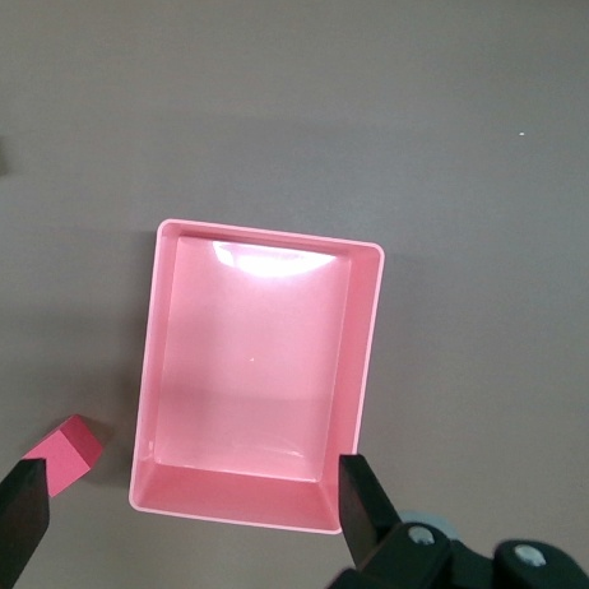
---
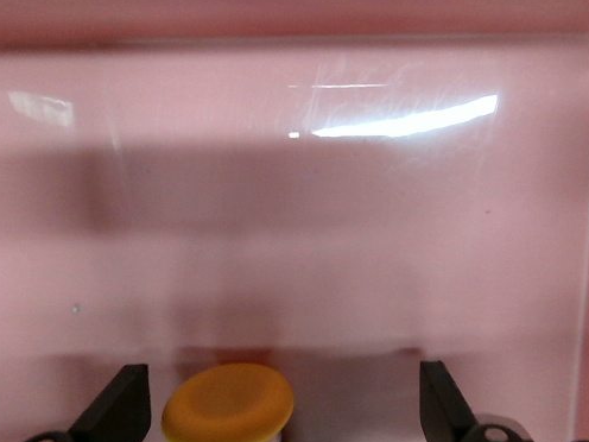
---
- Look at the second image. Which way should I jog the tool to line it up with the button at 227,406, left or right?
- left
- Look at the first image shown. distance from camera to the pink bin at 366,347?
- 0.527 m
